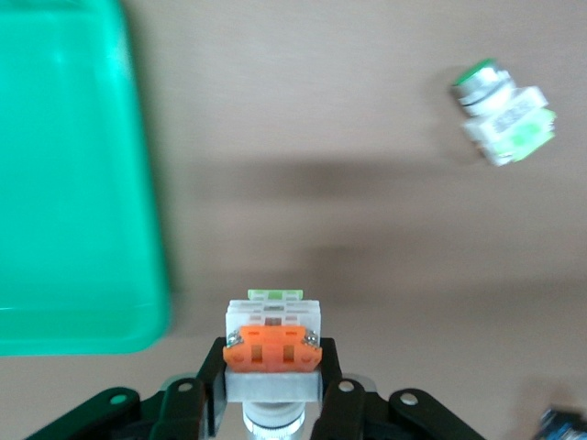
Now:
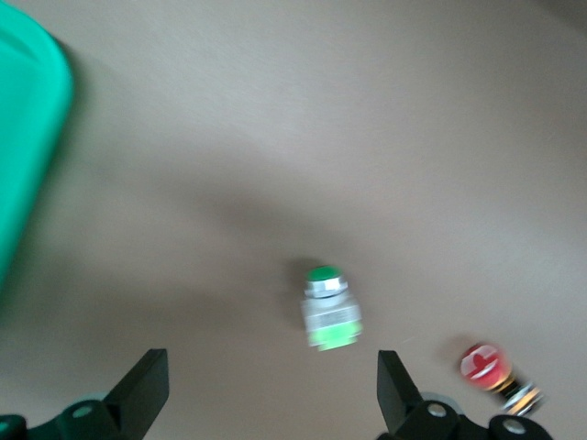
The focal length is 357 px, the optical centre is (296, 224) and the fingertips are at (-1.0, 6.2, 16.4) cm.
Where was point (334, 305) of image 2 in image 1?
[504, 103]
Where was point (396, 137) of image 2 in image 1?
out of view
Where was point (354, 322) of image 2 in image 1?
[542, 108]
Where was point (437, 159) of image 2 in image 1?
out of view
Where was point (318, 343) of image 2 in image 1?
[507, 155]
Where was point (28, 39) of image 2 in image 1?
out of view
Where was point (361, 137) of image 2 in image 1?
out of view
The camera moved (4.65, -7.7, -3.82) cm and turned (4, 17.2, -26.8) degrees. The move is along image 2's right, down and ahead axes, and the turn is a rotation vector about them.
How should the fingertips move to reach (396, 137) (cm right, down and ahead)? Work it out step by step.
Same point in image 1: out of view, so can't triangulate
Depth ≈ 28.1 cm
Right of the camera = (x - centre x) * depth / focal length = (396 - 296) * 28.1 / 357 = 7.9 cm
Down from the camera = (y - centre y) * depth / focal length = (137 - 224) * 28.1 / 357 = -6.8 cm
Offset = (right, down, depth) - fingertips = (7.9, -6.8, 28.1) - (-1.0, 6.2, 16.4) = (8.9, -13.0, 11.7) cm
Between the fingers? no
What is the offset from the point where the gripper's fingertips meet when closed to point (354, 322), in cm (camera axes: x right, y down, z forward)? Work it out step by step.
Same point in image 1: (542, 108)
Lens distortion: small
With the camera's turn undone = (542, 108) rotated by (-4, -17.2, 26.8) degrees = (424, 230)
Disparity in y = 230 - 322 = -92 px
Pixels from centre = 230 - 224 = 6 px
Depth = (focal length * move down - pixels from centre * move ahead) / disparity = (357 * (-7.7) - 6 * (-3.82)) / (-92) = (-2748.9 - (-22.92)) / (-92) = -2725.98 / (-92) = 29.6 cm
Right of the camera = (x - centre x) * depth / focal length = (354 - 296) * 29.6 / 357 = 4.8 cm
Down from the camera = (y - centre y) * depth / focal length = (322 - 224) * 29.6 / 357 = 8.1 cm
Offset = (right, down, depth) - fingertips = (4.8, 8.1, 29.6) - (-1.0, 6.2, 16.4) = (5.8, 1.9, 13.2) cm
Between the fingers? no
